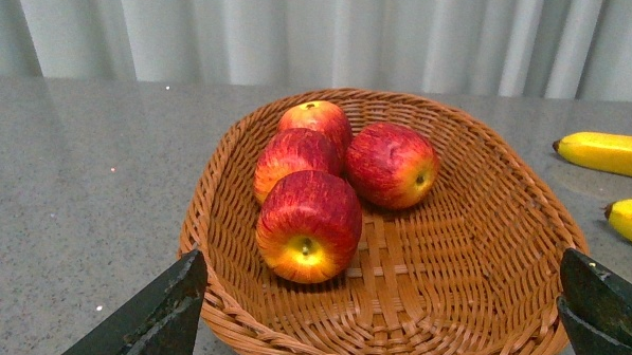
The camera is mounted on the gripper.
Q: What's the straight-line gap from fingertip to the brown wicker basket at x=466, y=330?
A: I'd put it at 6.9 in.
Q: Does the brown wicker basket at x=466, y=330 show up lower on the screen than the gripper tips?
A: Yes.
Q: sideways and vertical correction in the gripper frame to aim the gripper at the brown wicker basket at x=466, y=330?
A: The gripper should go 2.6 in to the right and 5.4 in down.
